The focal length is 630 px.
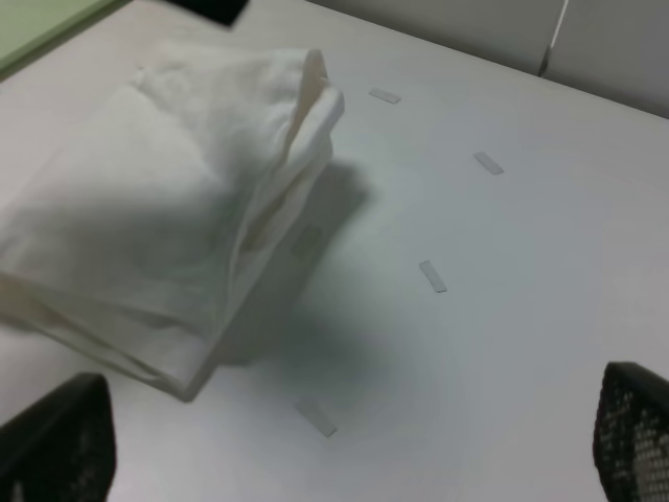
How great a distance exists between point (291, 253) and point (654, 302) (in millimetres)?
265

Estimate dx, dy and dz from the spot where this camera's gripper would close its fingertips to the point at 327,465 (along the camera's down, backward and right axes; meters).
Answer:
(0.090, -0.244, -0.007)

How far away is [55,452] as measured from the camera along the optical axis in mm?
98

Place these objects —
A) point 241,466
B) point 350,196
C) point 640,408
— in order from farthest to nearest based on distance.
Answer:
point 350,196
point 241,466
point 640,408

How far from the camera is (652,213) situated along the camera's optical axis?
0.523 meters

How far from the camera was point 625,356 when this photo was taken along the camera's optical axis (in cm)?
42.9

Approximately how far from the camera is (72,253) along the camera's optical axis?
40.2cm

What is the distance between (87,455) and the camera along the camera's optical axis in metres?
0.108

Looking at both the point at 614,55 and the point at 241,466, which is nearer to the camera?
the point at 241,466

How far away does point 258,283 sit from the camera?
0.454m

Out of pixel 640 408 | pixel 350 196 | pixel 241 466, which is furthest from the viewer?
pixel 350 196

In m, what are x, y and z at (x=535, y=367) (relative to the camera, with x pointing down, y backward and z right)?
(0.073, -0.411, 0.132)

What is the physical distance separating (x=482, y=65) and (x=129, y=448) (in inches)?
20.10

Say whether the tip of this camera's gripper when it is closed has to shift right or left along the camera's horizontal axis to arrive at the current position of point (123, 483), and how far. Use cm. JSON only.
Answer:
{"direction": "left", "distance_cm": 12.1}

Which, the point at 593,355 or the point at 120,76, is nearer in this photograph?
the point at 593,355

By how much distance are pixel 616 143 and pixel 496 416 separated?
32.6cm

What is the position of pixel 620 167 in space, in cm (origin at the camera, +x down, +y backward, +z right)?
(-7.7, -56.2, 25.4)

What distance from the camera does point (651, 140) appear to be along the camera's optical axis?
59.3 cm

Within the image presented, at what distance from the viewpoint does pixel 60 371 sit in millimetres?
402

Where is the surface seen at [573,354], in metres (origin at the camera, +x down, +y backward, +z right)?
(0.065, -0.420, 0.159)

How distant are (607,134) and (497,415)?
0.336 metres

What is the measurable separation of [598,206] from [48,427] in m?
0.506

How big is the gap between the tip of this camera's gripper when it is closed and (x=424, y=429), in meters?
0.274

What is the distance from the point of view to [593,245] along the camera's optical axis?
1.614 feet

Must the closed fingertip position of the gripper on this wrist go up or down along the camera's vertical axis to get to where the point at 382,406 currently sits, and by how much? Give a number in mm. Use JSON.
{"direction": "down", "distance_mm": 62}

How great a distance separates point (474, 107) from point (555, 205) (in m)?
0.145

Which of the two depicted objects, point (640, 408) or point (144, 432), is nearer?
point (640, 408)
